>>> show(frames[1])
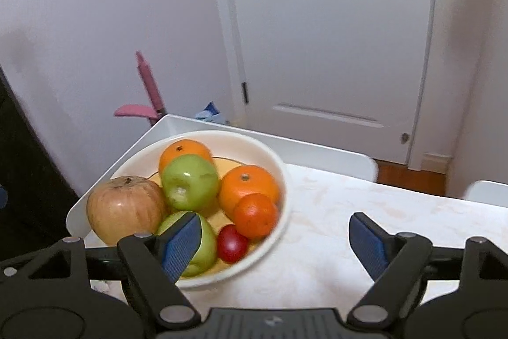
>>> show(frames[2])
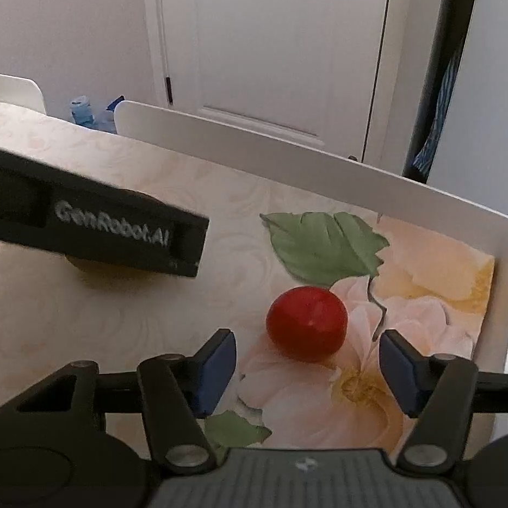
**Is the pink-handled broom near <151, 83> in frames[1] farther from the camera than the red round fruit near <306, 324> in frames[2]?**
yes

